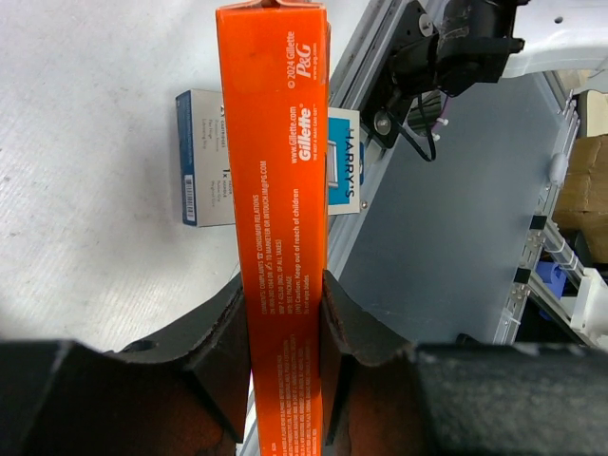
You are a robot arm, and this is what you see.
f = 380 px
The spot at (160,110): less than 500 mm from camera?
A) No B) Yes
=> B)
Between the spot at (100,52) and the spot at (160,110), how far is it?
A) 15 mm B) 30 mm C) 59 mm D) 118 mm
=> C)
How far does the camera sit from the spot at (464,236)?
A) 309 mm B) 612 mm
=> B)
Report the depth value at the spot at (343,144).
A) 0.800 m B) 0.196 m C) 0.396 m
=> C)
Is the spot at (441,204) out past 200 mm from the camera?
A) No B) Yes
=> B)
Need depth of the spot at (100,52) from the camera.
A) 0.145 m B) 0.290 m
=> B)
